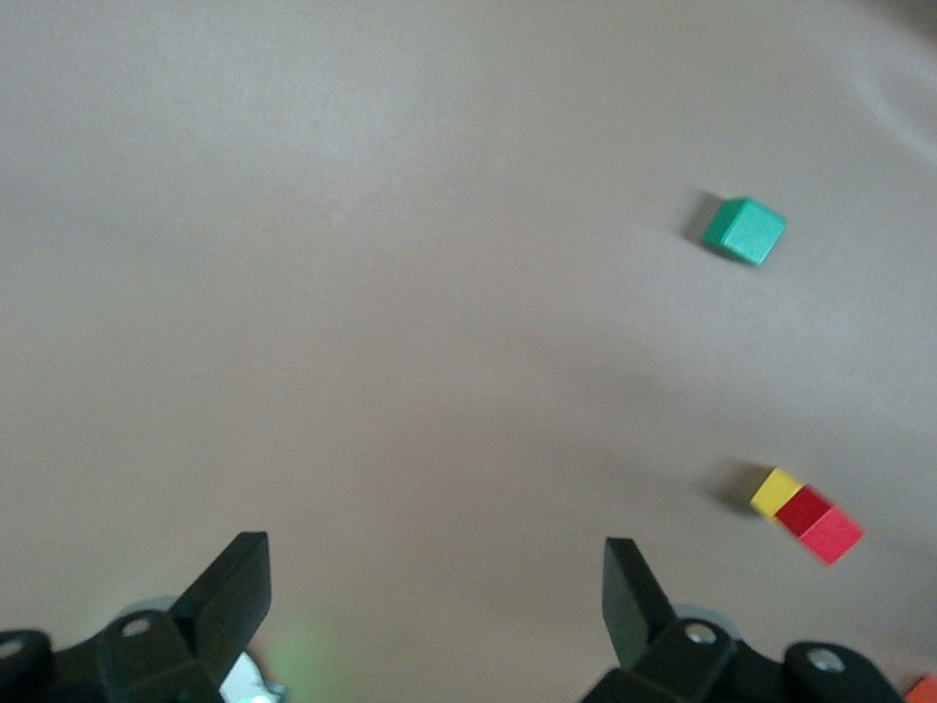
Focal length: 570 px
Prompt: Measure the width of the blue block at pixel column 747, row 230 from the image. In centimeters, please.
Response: About 6.2 centimeters

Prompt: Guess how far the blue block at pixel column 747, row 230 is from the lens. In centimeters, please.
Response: About 54.5 centimeters

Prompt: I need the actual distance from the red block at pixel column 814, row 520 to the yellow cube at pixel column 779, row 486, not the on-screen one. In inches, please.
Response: About 2.8 inches

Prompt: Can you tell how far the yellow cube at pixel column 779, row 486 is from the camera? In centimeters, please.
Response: About 63.6 centimeters

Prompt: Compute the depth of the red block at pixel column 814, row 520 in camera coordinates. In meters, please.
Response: About 0.568 meters

